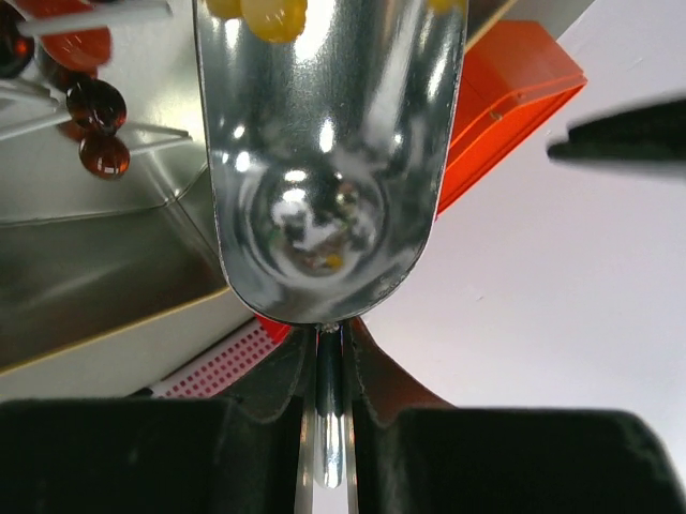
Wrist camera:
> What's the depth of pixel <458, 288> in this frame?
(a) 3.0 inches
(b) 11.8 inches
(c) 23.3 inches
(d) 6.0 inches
(c)
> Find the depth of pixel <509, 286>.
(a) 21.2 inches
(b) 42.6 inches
(a)
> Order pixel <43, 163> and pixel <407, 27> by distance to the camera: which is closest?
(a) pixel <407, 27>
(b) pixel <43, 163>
(a)
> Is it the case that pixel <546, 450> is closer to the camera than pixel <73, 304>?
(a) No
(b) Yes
(b)
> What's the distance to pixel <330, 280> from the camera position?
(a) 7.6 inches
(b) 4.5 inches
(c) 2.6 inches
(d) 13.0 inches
(b)
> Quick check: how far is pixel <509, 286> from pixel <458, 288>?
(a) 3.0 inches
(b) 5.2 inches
(a)
